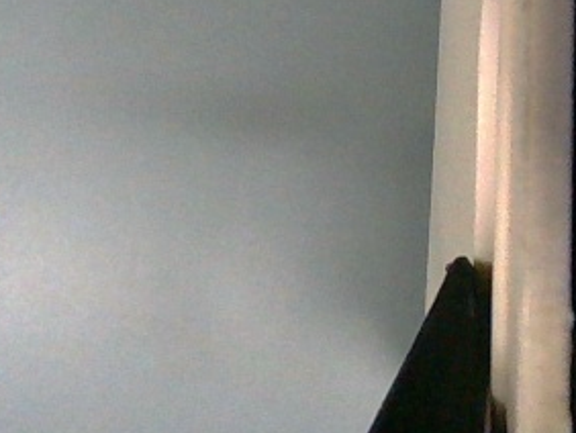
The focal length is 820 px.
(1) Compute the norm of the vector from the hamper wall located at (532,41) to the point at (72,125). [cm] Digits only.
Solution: 29.9
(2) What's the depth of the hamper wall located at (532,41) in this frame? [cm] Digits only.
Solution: 6.4
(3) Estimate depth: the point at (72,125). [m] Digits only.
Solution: 0.342
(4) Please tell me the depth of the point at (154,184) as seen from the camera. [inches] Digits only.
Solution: 13.4
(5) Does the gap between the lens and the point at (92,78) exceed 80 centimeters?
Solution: no
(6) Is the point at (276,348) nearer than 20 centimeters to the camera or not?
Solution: no
